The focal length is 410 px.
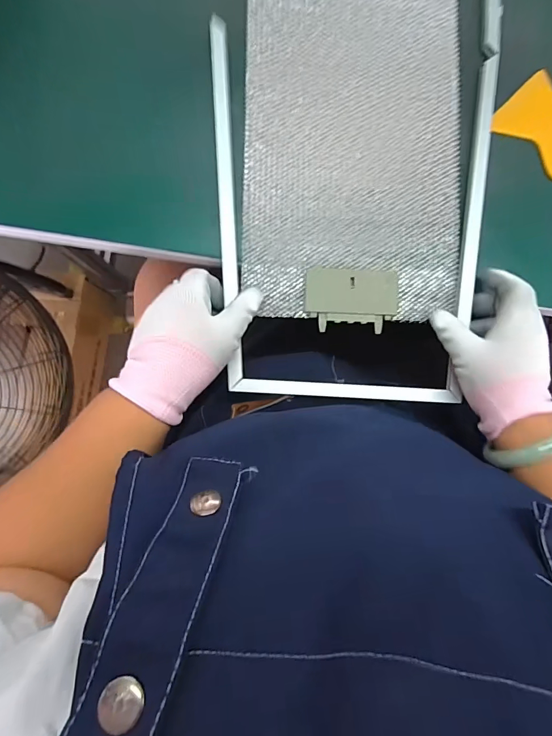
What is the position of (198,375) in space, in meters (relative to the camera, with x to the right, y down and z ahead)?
(-0.058, 0.006, 0.311)

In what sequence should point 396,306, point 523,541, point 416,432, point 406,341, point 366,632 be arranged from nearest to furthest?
point 366,632
point 523,541
point 416,432
point 396,306
point 406,341

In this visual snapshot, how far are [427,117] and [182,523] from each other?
417mm

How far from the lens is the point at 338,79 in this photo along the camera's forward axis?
391mm

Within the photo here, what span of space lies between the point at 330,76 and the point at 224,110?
111 millimetres

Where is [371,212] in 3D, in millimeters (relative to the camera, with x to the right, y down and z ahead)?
(91, -147, 383)

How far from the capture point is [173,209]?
556 millimetres

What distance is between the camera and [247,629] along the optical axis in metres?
0.157

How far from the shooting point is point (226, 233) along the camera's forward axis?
0.366 meters

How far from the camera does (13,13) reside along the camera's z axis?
403mm

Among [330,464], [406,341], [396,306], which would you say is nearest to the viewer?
[330,464]

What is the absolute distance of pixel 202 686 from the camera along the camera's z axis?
14.0 centimetres

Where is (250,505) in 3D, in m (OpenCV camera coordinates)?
(-0.012, 0.066, 0.194)

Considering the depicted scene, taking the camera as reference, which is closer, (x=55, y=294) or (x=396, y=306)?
(x=396, y=306)

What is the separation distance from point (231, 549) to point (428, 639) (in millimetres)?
88

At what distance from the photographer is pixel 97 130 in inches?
19.00

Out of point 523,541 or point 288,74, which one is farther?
point 288,74

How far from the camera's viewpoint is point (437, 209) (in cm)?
38.2

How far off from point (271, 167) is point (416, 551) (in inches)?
13.26

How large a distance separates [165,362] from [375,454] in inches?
6.39

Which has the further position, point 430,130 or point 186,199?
point 186,199

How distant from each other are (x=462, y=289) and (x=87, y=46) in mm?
474

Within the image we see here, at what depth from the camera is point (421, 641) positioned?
163 millimetres
